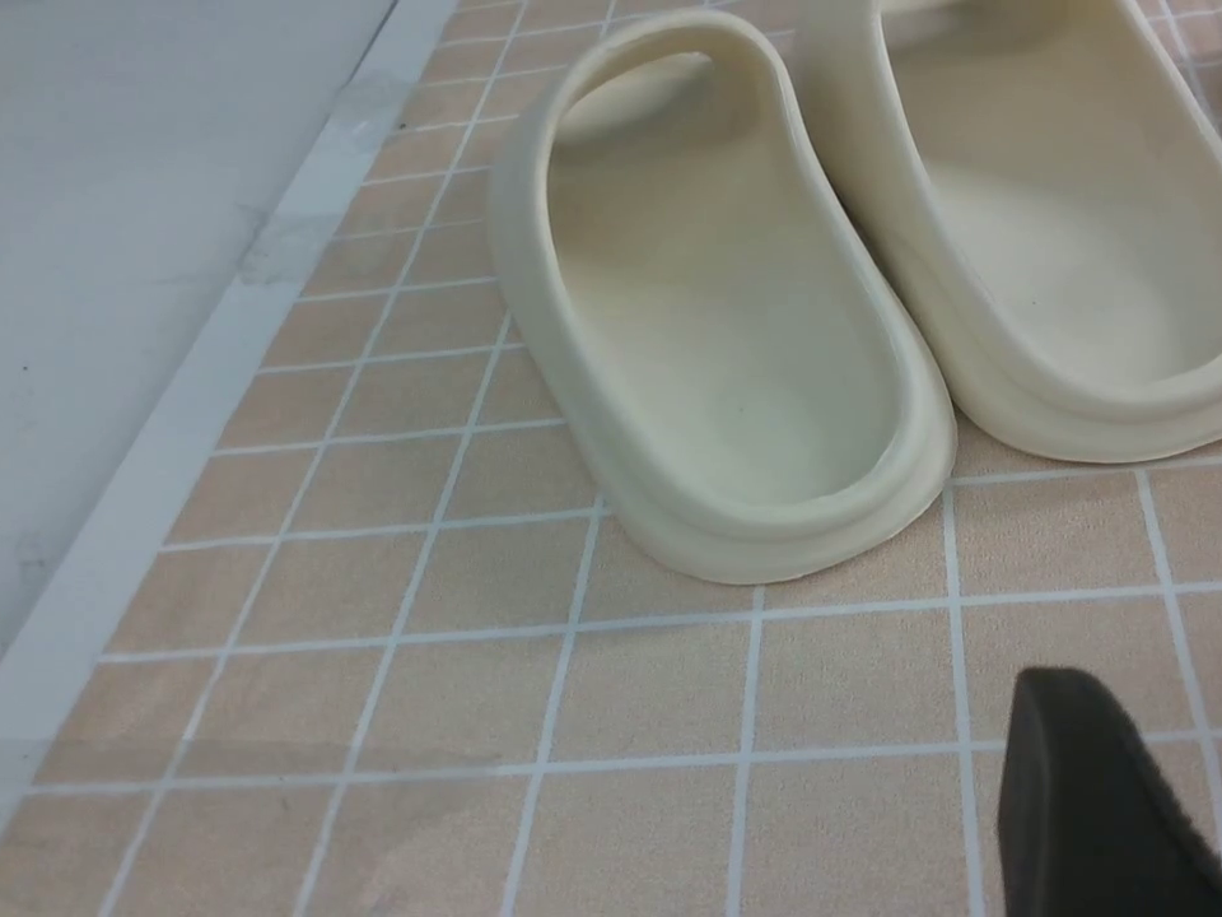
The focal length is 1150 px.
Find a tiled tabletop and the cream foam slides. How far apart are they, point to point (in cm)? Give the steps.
Tiled tabletop: at (675, 662), depth ~ 30.4 cm
Cream foam slides: at (738, 330), depth ~ 37.5 cm
Difference across the image ~ 9.8 cm
Depth difference = 37.5 - 30.4 = 7.1 cm
Total distance = sqrt(difference across the image**2 + depth difference**2) = sqrt(9.8**2 + 7.1**2) = 12.1 cm
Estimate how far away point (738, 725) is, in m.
0.286
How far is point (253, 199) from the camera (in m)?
0.567
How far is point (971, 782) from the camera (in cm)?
26.1
